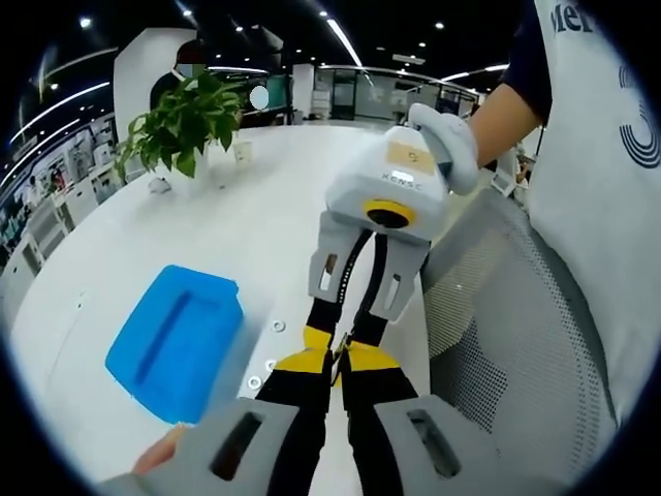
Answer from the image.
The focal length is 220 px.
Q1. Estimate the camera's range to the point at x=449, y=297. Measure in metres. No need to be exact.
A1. 0.27

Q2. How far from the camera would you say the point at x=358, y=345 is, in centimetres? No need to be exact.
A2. 14

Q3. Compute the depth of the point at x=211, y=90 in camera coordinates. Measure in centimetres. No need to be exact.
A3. 39

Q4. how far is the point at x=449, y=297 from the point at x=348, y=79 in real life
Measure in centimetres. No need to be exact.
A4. 655

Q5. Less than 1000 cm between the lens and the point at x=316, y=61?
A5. Yep.

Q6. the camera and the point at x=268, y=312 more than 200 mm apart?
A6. Yep.

